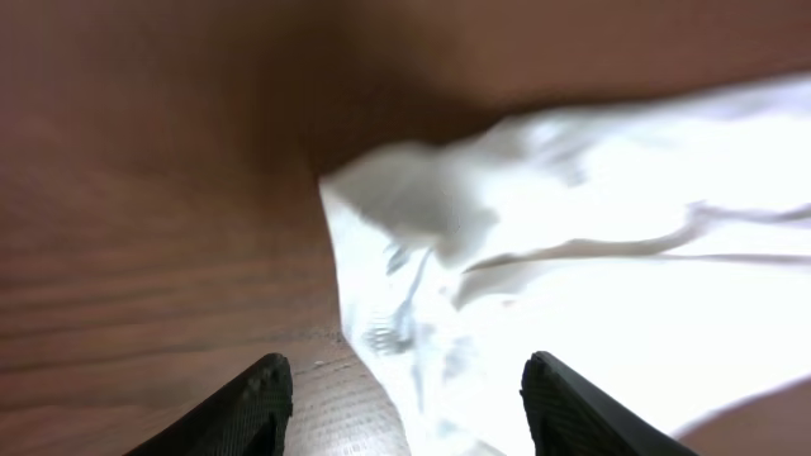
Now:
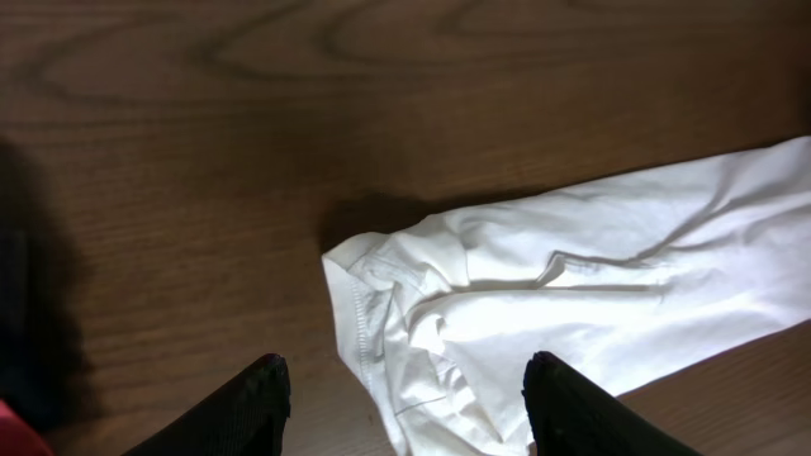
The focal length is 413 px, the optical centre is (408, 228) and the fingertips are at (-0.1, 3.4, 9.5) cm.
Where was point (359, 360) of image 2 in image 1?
[374, 347]
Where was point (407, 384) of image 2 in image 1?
[444, 384]
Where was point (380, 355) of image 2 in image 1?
[407, 340]
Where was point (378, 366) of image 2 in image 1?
[403, 359]
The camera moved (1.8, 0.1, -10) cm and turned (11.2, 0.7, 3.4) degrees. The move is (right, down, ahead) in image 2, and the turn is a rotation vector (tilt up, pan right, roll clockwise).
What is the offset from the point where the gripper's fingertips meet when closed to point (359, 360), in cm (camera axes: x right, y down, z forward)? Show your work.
Match in image 1: (374, 347)
Lens distortion: small
Without the rotation = (374, 347) rotated by (-11.2, -0.7, -3.4) degrees = (376, 443)
Shift in y = 443 - 360 = 83 px
Pixels from centre = 443 - 228 = 215 px
Depth = (focal length × move down - pixels from centre × move ahead) / shift = (413 × 0.1 - 215 × (-10)) / 83 = (41.3 - (-2150)) / 83 = 2191.3 / 83 = 26.4 cm
Right of the camera = (x - centre x) × depth / focal length = (359 - 408) × 26.4 / 413 = -3.1 cm
Down from the camera = (y - centre y) × depth / focal length = (360 - 228) × 26.4 / 413 = 8.4 cm
Offset = (right, down, depth) - fingertips = (-3.1, 8.4, 26.4) - (-0.1, 3.4, 9.5) = (-3.0, 5.0, 16.9) cm
Between the fingers? no
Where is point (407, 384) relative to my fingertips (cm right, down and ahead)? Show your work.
Match in image 1: (444, 384)
Lens distortion: small
Without the rotation = (444, 384) rotated by (-11.2, -0.7, -3.4) degrees = (455, 482)
Shift in y = 482 - 384 = 98 px
Pixels from centre = 482 - 228 = 254 px
Depth = (focal length × move down - pixels from centre × move ahead) / shift = (413 × 0.1 - 254 × (-10)) / 98 = (41.3 - (-2540)) / 98 = 2581.3 / 98 = 26.3 cm
Right of the camera = (x - centre x) × depth / focal length = (407 - 408) × 26.3 / 413 = -0.1 cm
Down from the camera = (y - centre y) × depth / focal length = (384 - 228) × 26.3 / 413 = 9.9 cm
Offset = (right, down, depth) - fingertips = (-0.1, 9.9, 26.3) - (-0.1, 3.4, 9.5) = (0.0, 6.5, 16.8) cm
Between the fingers? no
